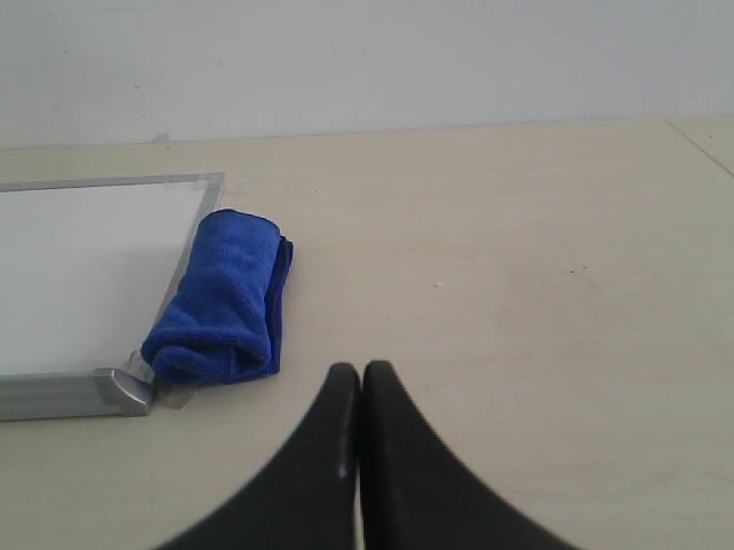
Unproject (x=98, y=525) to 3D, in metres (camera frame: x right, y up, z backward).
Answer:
(-0.131, -0.135, -0.280)

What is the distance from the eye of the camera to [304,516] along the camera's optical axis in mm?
65

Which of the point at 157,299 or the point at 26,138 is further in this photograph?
the point at 26,138

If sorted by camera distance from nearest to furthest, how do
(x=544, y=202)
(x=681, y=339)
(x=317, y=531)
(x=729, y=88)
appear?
(x=317, y=531) < (x=681, y=339) < (x=544, y=202) < (x=729, y=88)

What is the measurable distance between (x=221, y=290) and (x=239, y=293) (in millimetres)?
12

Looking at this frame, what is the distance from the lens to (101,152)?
0.646 meters

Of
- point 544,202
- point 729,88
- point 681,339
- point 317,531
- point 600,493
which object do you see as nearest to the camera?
point 317,531

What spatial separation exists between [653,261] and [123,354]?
0.384 m

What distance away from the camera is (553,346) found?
14.27 inches

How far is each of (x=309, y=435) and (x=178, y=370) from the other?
11.37 inches

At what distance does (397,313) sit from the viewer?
15.64 inches

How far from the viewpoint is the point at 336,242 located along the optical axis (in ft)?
1.556

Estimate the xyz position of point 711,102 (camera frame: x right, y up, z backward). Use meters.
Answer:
(0.387, 0.166, -0.639)

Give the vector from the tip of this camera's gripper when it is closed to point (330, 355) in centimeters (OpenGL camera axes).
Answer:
(-2.2, -3.6, -24.7)

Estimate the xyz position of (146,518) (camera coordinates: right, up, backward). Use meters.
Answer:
(-0.108, -0.132, -0.282)

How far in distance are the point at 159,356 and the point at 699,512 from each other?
293 mm

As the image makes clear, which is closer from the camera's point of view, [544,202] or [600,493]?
[600,493]

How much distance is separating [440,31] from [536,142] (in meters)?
0.155

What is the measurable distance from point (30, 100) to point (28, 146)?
0.199 feet

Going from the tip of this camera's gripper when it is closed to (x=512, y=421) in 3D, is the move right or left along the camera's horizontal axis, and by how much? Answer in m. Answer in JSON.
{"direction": "right", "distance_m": 0.082}

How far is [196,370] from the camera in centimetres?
33.7

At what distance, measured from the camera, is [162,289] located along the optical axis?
1.401ft

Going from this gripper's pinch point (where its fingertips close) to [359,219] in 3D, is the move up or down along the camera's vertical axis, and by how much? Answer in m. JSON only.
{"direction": "up", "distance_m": 0.060}

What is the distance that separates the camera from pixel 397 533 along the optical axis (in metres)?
0.062

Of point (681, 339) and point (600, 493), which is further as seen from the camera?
point (681, 339)

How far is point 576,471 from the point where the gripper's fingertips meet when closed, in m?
0.217

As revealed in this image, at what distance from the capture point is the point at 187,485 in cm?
29.6
